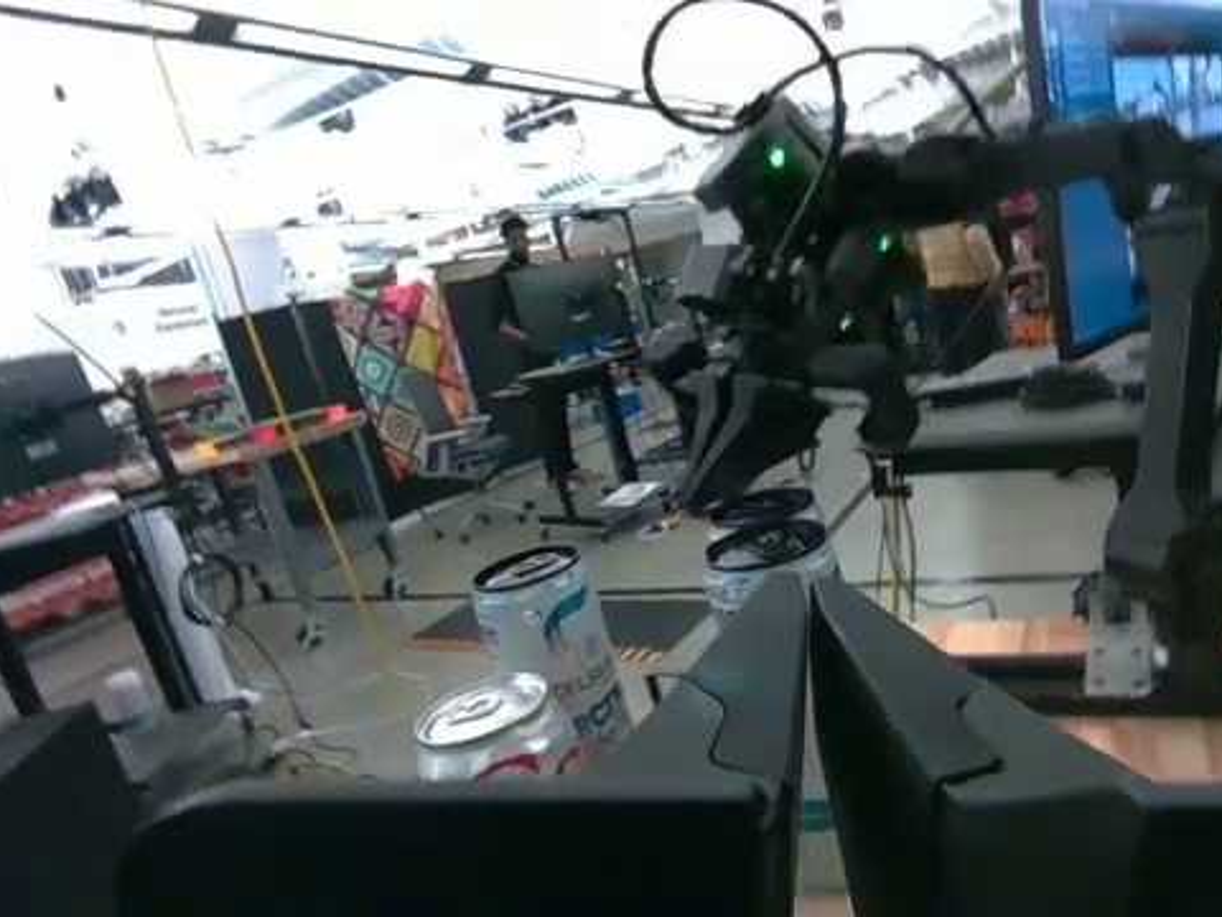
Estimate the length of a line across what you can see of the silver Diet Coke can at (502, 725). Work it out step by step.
Actual span ≈ 6.1 cm
Opposite edges: (415, 730), (571, 722)
Apparent span = √((571 - 415)² + (730 - 722)²) = 156 px
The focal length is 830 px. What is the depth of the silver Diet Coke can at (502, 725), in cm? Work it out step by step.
Depth = focal length · actual span / apparent span = 830 · 6.1 / 156 = 32.5 cm
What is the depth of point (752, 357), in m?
0.460
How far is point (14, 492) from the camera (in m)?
2.519
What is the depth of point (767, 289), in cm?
43.8
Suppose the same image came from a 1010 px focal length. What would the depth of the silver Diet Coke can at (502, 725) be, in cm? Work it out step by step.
Depth = focal length · actual span / apparent span = 1010 · 6.1 / 156 = 39.5 cm
